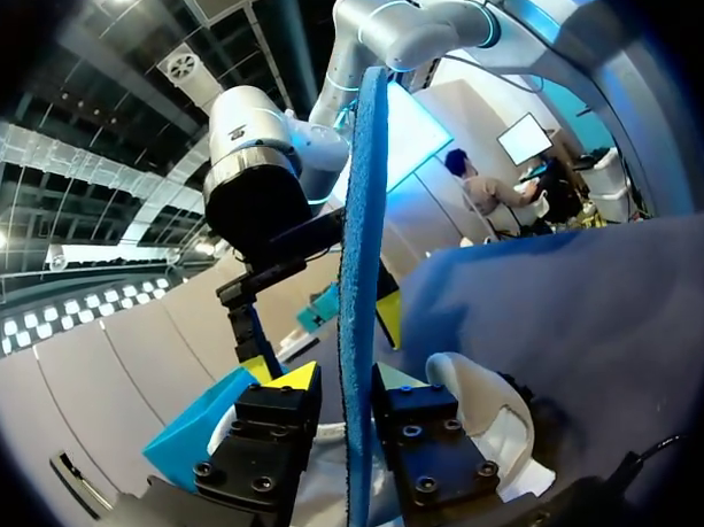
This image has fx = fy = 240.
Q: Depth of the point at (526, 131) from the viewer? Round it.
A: About 1.6m
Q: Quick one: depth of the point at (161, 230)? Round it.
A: About 5.6m
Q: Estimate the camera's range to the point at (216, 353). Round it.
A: About 2.1m
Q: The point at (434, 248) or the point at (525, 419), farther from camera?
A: The point at (434, 248)
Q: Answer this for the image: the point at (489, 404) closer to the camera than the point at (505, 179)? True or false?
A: True
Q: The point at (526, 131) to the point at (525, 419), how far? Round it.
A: About 2.5m
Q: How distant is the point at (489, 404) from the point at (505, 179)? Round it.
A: About 2.6m
